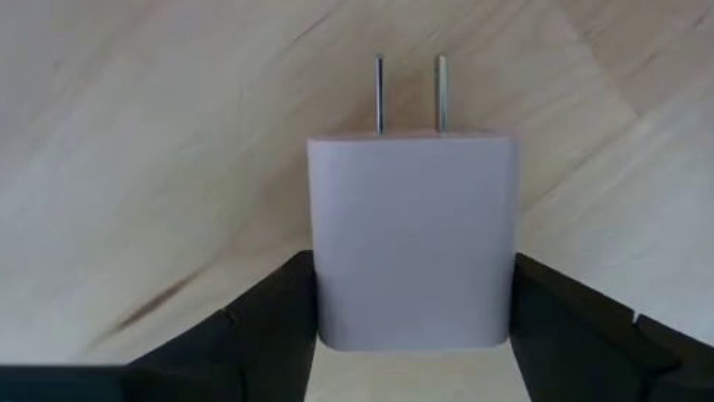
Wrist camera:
Checking: how far is the white charger at column 414, row 239 from my camera right now? Give it in m. Just the number.
=> 0.091
What is the depth value of the surface at column 9, row 269? Give it in m. Just the number.
=> 0.109
Quick check: how far is the surface at column 563, row 115 from the white charger at column 414, row 239? Give it in m. Just the number.
=> 0.051
What depth would a depth sensor at the camera report for the surface at column 305, row 102? Give it in m. Just the number.
=> 0.106
What is the distance between the camera and the surface at column 213, row 75? Give it in m. Just the number.
=> 0.103
